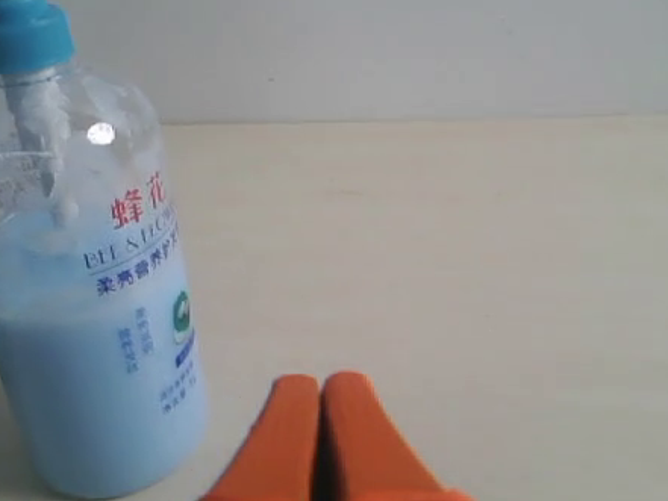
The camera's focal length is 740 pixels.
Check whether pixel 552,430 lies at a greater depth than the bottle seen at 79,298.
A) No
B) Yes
B
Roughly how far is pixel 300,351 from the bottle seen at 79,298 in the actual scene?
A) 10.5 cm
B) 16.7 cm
B
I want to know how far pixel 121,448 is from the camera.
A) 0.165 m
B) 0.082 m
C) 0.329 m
C
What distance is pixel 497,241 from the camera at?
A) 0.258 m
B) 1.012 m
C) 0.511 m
C
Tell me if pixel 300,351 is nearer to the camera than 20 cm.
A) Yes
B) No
B
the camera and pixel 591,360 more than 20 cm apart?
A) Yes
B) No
A
